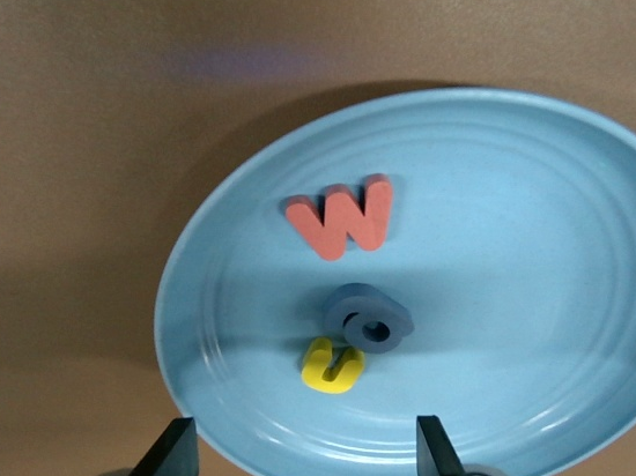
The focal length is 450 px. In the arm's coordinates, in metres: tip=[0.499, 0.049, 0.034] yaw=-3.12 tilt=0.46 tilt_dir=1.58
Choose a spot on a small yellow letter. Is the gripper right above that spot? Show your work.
Small yellow letter: pixel (333, 371)
Spot straight below the gripper: (310, 374)
Offset right in the picture ≈ 0.010 m
Offset up in the picture ≈ -0.003 m
Picture right, in the arm's axes = (cos(yaw), sin(yaw)) = (cos(-3.12), sin(-3.12)) = (-1.000, -0.022)
Picture up, in the arm's axes = (-sin(yaw), cos(yaw)) = (0.022, -1.000)
Move = offset right * picture right + offset up * picture up = 0.010 * (-1.000, -0.022) + (-0.003) * (0.022, -1.000) = (-0.010, 0.003) m
New position = tip + move = (0.499, 0.049) + (-0.010, 0.003) = (0.489, 0.052) m
Length of the move = sqrt((-0.010)^2 + 0.003^2) = 0.010 m
Lined up (within 0.02 m)? 0.010 < 0.02, so yes
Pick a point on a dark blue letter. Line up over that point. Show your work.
Dark blue letter: pixel (365, 320)
Spot straight below the gripper: (310, 374)
Offset right in the picture ≈ 0.023 m
Offset up in the picture ≈ 0.028 m
Picture right, in the arm's axes = (cos(yaw), sin(yaw)) = (cos(-3.12), sin(-3.12)) = (-1.000, -0.022)
Picture up, in the arm's axes = (-sin(yaw), cos(yaw)) = (0.022, -1.000)
Move = offset right * picture right + offset up * picture up = 0.023 * (-1.000, -0.022) + 0.028 * (0.022, -1.000) = (-0.022, -0.029) m
New position = tip + move = (0.499, 0.049) + (-0.022, -0.029) = (0.477, 0.020) m
Length of the move = sqrt((-0.022)^2 + (-0.029)^2) = 0.036 m
Lined up to begin with (within 0.02 m)? 0.036 >= 0.02, so no
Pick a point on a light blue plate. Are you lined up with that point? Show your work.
Light blue plate: pixel (566, 370)
Spot straight below the gripper: (310, 374)
Offset right in the picture ≈ 0.112 m
Offset up in the picture ≈ -0.006 m
Picture right, in the arm's axes = (cos(yaw), sin(yaw)) = (cos(-3.12), sin(-3.12)) = (-1.000, -0.022)
Picture up, in the arm's axes = (-sin(yaw), cos(yaw)) = (0.022, -1.000)
Move = offset right * picture right + offset up * picture up = 0.112 * (-1.000, -0.022) + (-0.006) * (0.022, -1.000) = (-0.112, 0.004) m
New position = tip + move = (0.499, 0.049) + (-0.112, 0.004) = (0.387, 0.053) m
Length of the move = sqrt((-0.112)^2 + 0.004^2) = 0.112 m
Lined up (within 0.02 m)? 0.112 >= 0.02, so no
